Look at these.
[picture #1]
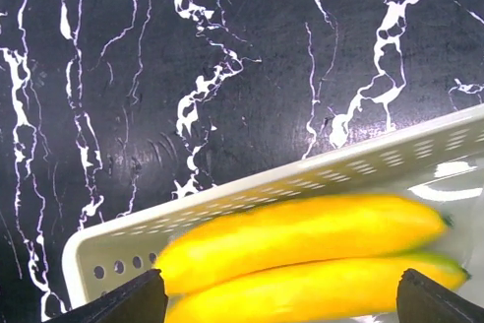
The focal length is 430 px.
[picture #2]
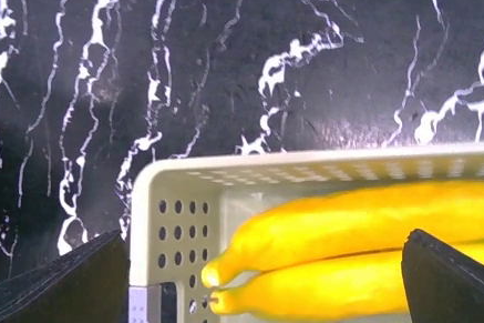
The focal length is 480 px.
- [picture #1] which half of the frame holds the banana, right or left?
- right
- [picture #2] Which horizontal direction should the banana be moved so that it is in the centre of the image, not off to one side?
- left
